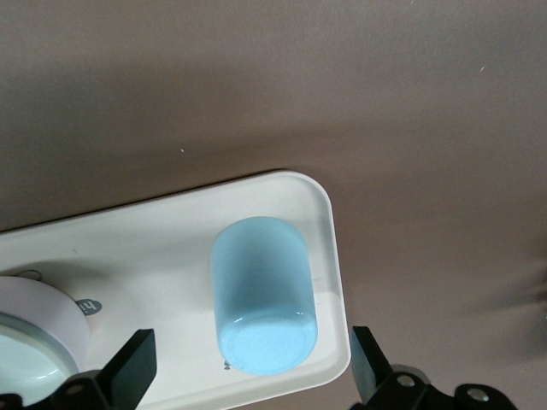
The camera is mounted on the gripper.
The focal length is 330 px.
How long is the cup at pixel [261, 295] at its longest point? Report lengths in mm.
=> About 103 mm
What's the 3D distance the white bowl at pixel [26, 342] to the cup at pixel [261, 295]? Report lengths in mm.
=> About 142 mm
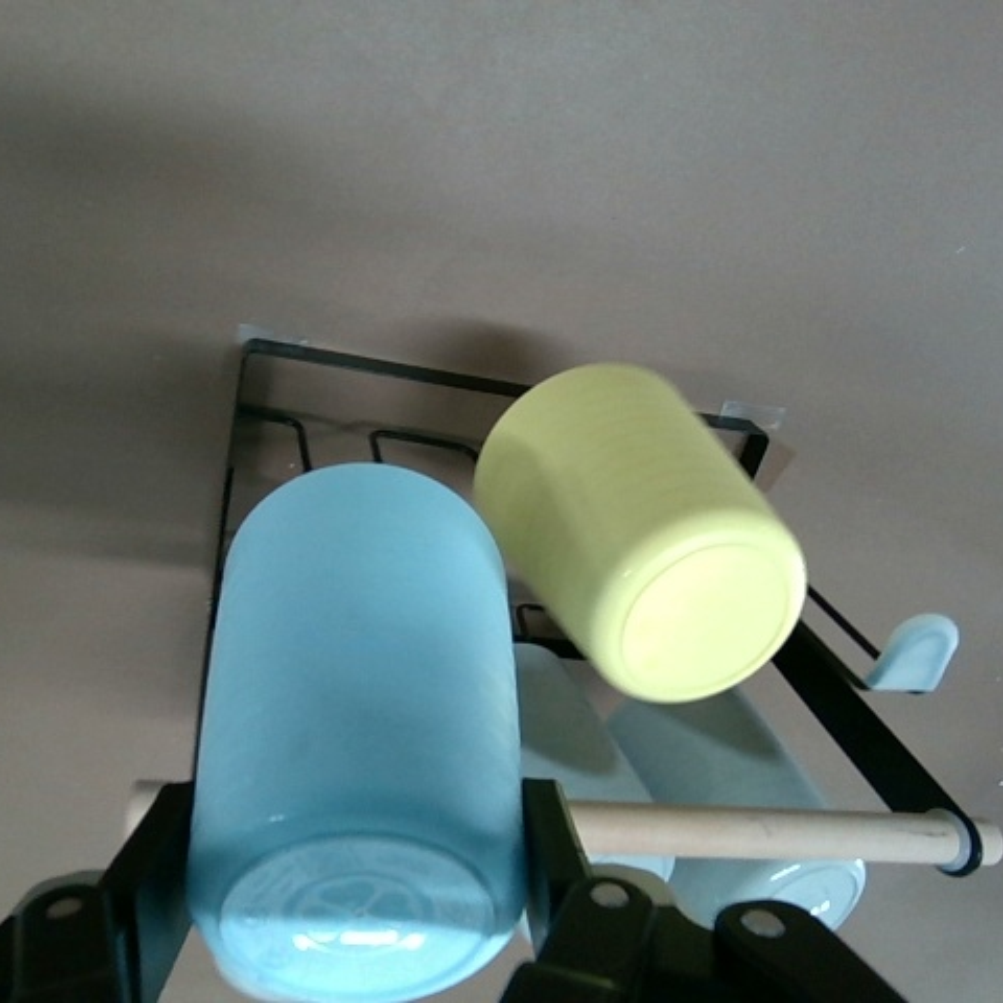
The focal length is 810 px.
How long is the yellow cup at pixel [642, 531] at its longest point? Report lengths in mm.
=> About 98 mm
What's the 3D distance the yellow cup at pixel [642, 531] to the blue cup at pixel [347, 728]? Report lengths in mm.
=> About 97 mm
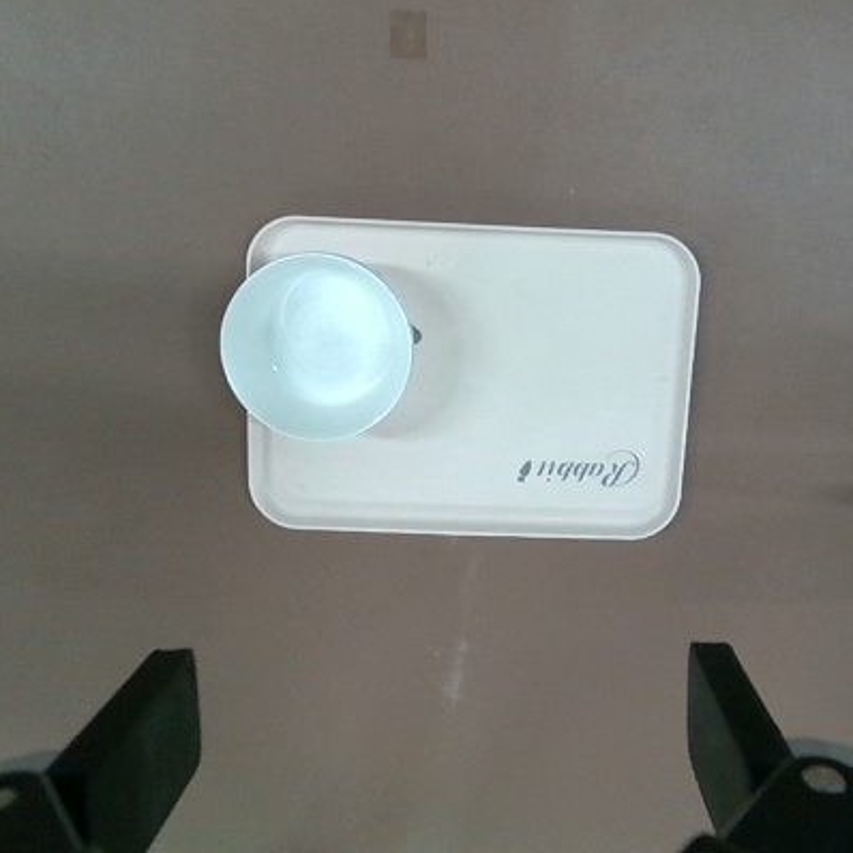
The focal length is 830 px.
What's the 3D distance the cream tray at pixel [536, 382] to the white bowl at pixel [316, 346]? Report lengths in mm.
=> About 153 mm
